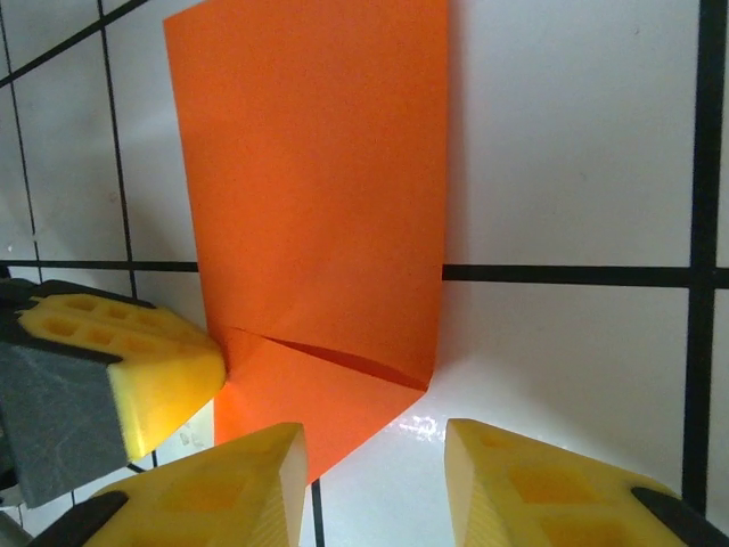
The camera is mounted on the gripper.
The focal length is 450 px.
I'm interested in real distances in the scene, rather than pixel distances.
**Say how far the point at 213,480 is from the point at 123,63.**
Approximately 17.4cm.

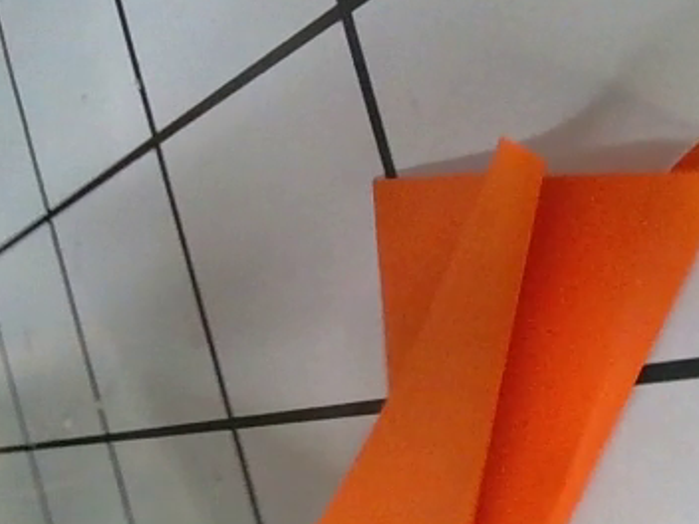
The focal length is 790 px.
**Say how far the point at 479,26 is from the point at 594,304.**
Approximately 6.4cm.

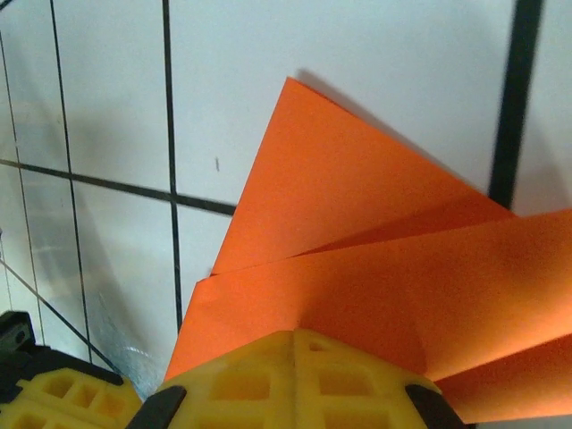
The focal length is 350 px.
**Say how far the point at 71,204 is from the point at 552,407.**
Approximately 21.5cm.

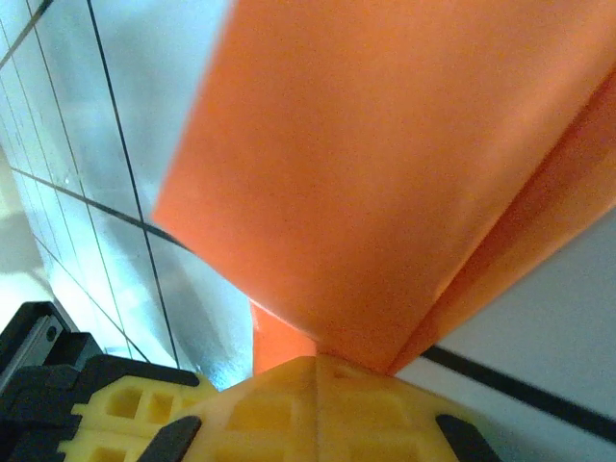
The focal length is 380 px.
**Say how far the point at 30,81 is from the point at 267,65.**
Approximately 26.6cm.

